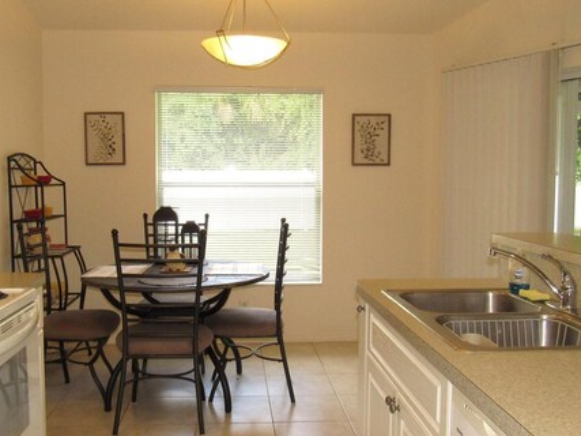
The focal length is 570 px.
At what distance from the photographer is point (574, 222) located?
11.5 feet

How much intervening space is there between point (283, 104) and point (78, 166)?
5.61 feet

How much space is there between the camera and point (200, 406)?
9.53 feet

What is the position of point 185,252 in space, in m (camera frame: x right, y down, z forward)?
(-0.77, 0.25, 4.12)

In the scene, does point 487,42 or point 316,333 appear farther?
point 316,333

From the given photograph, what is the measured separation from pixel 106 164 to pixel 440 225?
8.69ft

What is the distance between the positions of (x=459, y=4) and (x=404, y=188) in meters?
1.45

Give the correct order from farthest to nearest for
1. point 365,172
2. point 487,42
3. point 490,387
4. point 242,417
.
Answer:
point 365,172
point 487,42
point 242,417
point 490,387

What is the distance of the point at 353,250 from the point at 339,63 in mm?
1514

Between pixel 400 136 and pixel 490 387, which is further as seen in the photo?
pixel 400 136

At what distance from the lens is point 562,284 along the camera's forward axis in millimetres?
1942

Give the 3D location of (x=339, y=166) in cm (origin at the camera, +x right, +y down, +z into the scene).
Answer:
(39, -41, 464)

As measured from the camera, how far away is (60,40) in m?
4.37

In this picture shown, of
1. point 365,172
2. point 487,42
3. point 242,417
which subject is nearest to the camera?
point 242,417

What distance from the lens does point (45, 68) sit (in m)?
4.36

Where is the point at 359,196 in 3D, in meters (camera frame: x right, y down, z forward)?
(0.56, -0.17, 4.68)

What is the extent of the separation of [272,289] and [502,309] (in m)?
2.65

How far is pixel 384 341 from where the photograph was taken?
191 cm

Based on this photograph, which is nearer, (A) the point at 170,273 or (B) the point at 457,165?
(A) the point at 170,273

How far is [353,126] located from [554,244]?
8.68 feet

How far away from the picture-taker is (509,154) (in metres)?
3.69

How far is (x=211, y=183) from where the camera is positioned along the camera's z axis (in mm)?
4562

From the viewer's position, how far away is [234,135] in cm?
456
